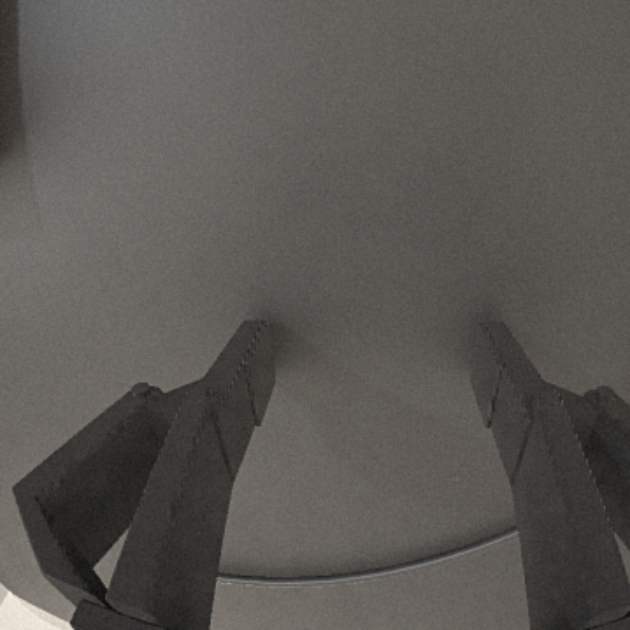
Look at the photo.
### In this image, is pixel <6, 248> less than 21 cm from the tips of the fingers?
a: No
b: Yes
b

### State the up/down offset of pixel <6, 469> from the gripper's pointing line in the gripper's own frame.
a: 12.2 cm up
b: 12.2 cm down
b

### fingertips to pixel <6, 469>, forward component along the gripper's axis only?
0.5 cm

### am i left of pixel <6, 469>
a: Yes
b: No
b

